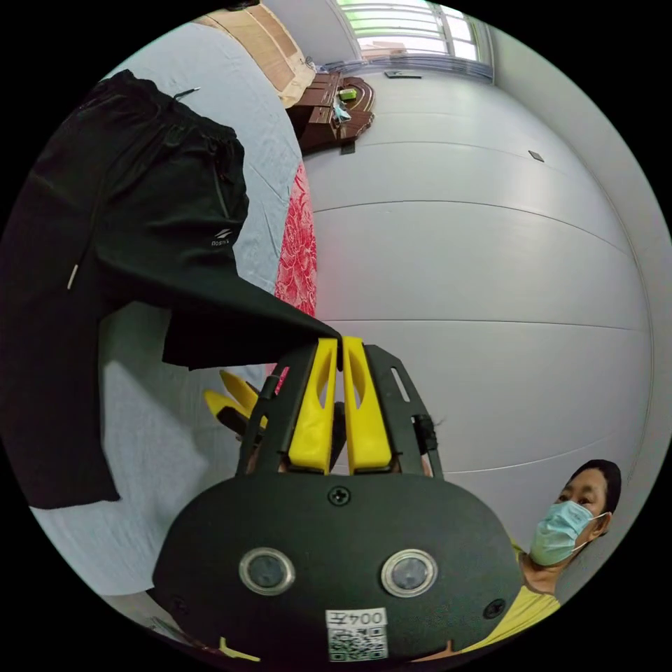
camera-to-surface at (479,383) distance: 601 mm
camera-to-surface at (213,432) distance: 280 mm
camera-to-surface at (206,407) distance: 270 mm
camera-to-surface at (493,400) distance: 588 mm
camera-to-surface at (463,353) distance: 616 mm
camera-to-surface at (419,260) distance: 645 mm
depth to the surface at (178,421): 217 mm
